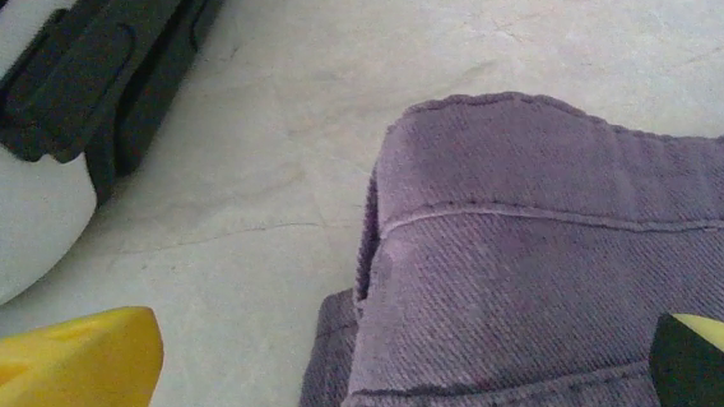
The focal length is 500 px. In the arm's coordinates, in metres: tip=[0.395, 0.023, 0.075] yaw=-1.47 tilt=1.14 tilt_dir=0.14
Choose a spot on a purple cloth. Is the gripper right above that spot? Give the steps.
Purple cloth: pixel (468, 365)
Going straight down, the gripper lands at: (415, 360)
Offset right in the picture ≈ 0.011 m
Offset up in the picture ≈ -0.002 m
Picture right, in the arm's axes = (cos(yaw), sin(yaw)) = (cos(-1.47), sin(-1.47)) = (0.101, -0.995)
Picture up, in the arm's axes = (-sin(yaw), cos(yaw)) = (0.995, 0.101)
Move = offset right · picture right + offset up · picture up = 0.011 · (0.101, -0.995) + (-0.002) · (0.995, 0.101) = (-0.001, -0.011) m
Target = tip + move = (0.395, 0.023) + (-0.001, -0.011) = (0.394, 0.012) m
Distance to move = √((-0.001)² + (-0.011)²) = 0.011 m
Lined up (within 0.02 m)? 0.011 < 0.02, so yes
